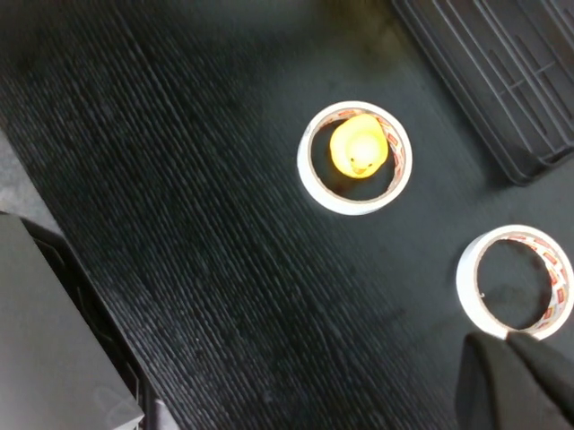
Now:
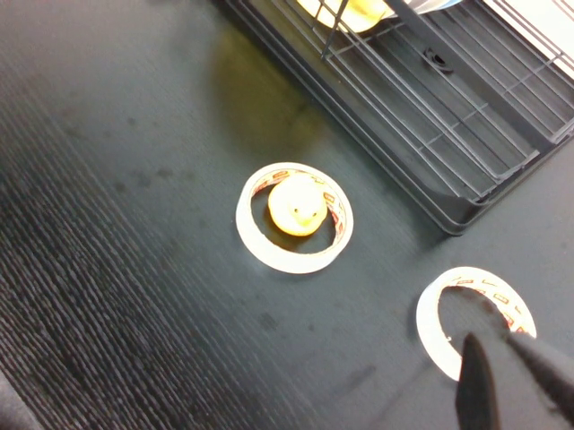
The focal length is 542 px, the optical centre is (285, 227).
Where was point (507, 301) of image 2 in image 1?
[555, 262]
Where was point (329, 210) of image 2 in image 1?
[392, 151]
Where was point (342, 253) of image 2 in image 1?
[395, 200]
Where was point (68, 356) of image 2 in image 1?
[143, 272]
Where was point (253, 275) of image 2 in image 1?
[306, 213]
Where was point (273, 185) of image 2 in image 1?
[338, 123]
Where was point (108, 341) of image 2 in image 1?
[175, 262]
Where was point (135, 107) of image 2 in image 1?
[213, 31]
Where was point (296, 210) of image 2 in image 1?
[352, 159]
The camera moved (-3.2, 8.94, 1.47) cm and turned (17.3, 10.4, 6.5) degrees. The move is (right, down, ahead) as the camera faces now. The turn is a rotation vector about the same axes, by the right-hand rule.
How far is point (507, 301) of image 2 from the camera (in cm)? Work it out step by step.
Same point in image 1: (555, 262)
Lens distortion: small
Corrected for the turn = (555, 262) rotated by (-17.3, -10.4, -6.5) degrees = (464, 400)
Disparity in y = 400 - 301 = 99 px
Pixels from centre = 400 - 227 = 173 px
Depth = (focal length * move down - pixels from centre * move ahead) / disparity = (542 * 8.94 - 173 * 1.47) / 99 = (4845.48 - 254.31) / 99 = 4591.17 / 99 = 46.4 cm
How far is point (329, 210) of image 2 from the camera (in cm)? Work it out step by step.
Same point in image 1: (392, 151)
Lens distortion: small
Corrected for the turn = (392, 151) rotated by (-17.3, -10.4, -6.5) degrees = (292, 310)
Disparity in y = 310 - 210 = 100 px
Pixels from centre = 310 - 227 = 83 px
Depth = (focal length * move down - pixels from centre * move ahead) / disparity = (542 * 8.94 - 83 * 1.47) / 100 = (4845.48 - 122.01) / 100 = 4723.47 / 100 = 47.2 cm
